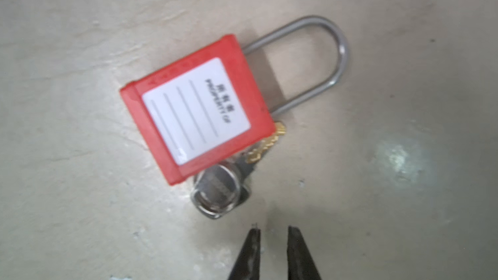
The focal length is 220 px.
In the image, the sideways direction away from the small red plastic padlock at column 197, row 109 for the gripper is right.
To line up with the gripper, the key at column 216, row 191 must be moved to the right in this image.
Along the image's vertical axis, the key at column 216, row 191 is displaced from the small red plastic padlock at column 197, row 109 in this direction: down.
